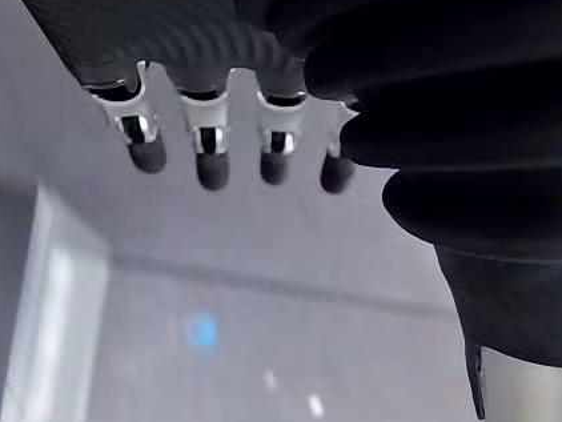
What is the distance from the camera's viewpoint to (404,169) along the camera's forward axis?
2.80 inches

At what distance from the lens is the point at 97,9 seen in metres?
0.082

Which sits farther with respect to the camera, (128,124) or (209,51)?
(128,124)

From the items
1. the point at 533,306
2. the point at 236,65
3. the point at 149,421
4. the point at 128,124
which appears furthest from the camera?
the point at 149,421

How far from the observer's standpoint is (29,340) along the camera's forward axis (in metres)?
0.230

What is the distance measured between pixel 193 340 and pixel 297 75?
0.758 meters

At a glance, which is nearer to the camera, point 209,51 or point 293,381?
point 209,51

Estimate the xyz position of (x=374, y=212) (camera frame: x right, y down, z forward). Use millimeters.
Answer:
(217, 6, 961)

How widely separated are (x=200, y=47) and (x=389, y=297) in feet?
2.995

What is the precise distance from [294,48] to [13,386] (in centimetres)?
25.5

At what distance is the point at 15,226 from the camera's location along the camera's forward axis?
0.237m

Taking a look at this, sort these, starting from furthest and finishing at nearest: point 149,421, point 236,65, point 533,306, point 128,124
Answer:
point 149,421
point 128,124
point 236,65
point 533,306

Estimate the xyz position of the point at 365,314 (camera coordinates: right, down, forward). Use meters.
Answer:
(0.190, 0.238, 0.905)

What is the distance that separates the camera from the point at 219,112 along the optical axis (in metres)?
0.132

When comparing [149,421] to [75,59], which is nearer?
[75,59]

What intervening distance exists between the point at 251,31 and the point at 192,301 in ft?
2.499

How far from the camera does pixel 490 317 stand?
7.8cm

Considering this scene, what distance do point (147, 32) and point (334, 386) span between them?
881 mm

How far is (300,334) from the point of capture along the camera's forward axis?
2.780 feet

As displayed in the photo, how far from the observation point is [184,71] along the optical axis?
10.0 centimetres

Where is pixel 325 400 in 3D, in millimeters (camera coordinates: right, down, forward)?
(94, 409, 835)

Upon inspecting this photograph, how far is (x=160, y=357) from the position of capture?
74.9 cm

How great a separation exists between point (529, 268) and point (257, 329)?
79.6 centimetres
